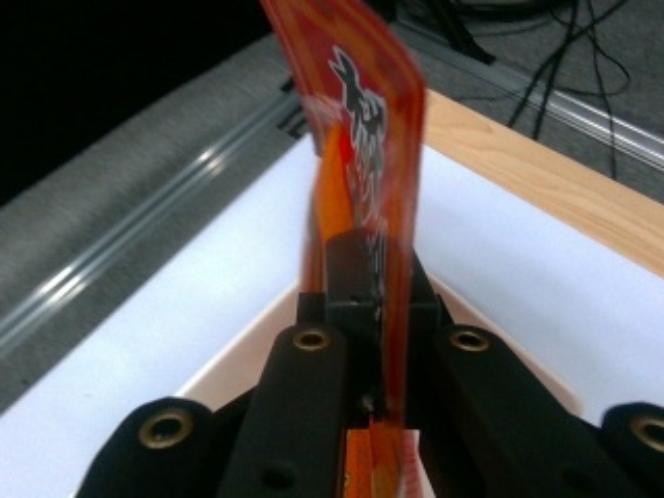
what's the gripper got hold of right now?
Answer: a shiny red-orange packet
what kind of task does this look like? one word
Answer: picking
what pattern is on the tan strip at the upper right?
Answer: wood grain
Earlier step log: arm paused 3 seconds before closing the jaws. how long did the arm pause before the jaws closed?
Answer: 3 seconds
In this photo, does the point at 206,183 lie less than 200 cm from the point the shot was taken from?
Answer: Yes
